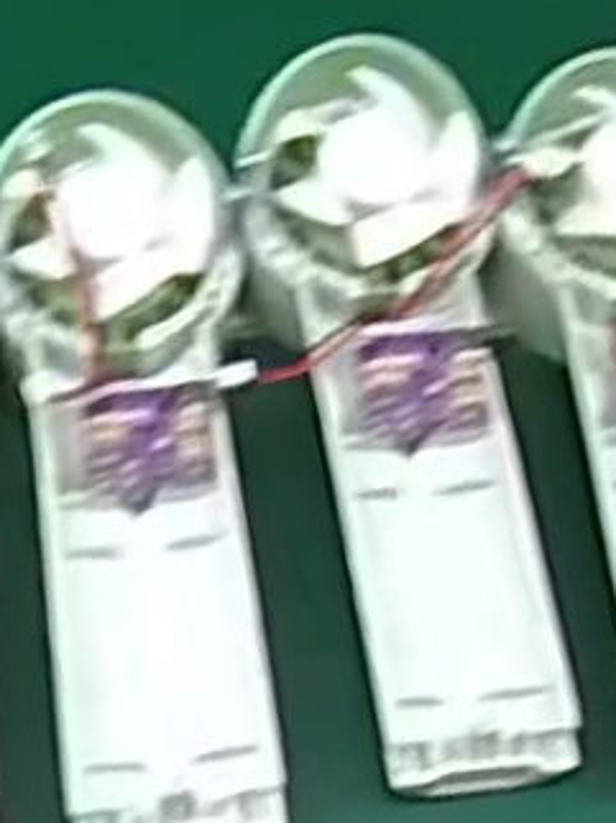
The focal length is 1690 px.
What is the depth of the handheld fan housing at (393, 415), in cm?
39.1
